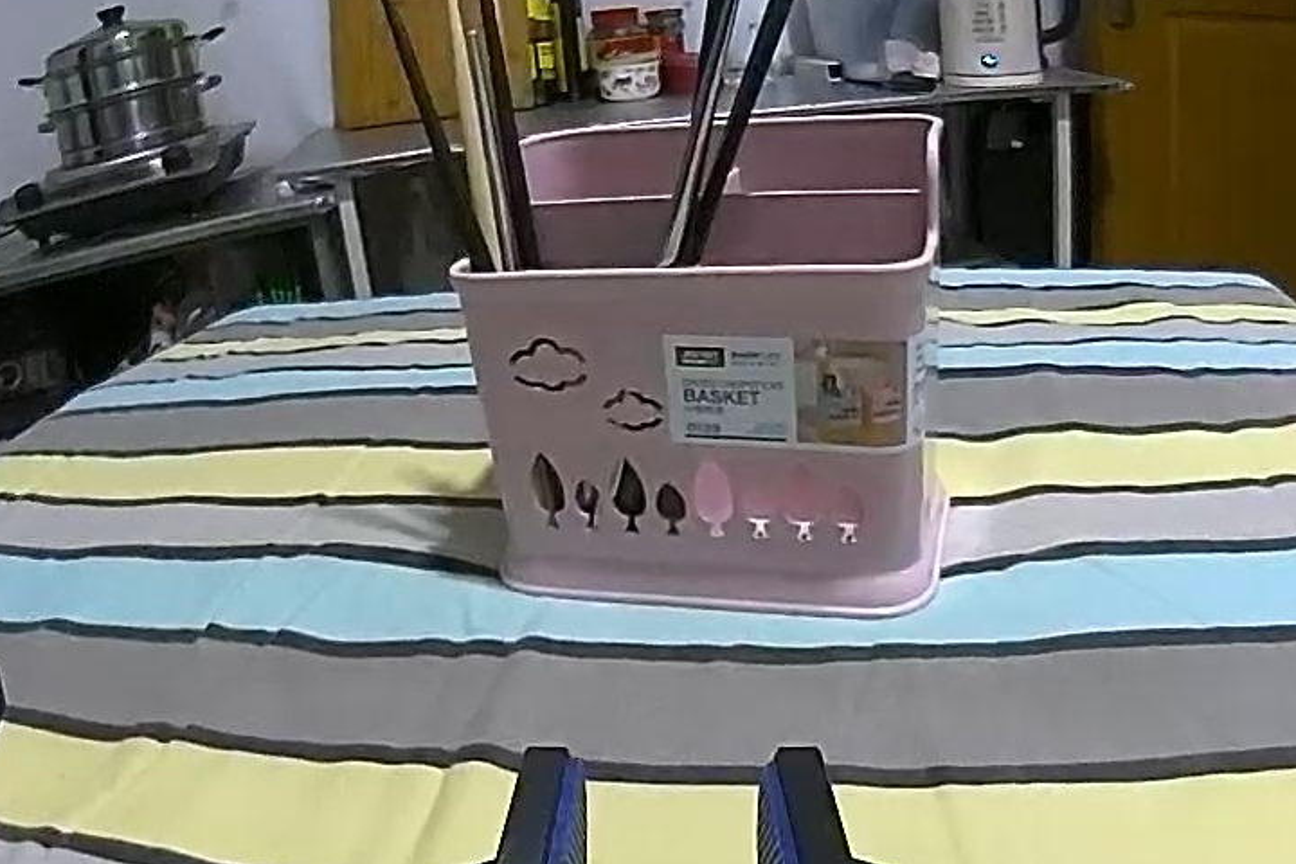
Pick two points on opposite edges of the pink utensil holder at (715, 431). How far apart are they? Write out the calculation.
Physical size ≈ 13.8 cm
Edge pixels: (475, 370), (925, 363)
Size in pixels = √((925 - 475)² + (370 - 363)²) = 450 px
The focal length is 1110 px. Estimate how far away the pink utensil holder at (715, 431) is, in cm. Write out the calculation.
Distance from the camera = focal length · physical size / size in pixels = 1110 · 13.8 / 450 = 34.0 cm
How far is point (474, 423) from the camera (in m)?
0.50
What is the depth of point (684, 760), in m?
0.29
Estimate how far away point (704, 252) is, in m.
0.35
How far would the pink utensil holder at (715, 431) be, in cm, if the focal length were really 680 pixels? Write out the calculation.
Distance from the camera = focal length · physical size / size in pixels = 680 · 13.8 / 450 = 20.9 cm
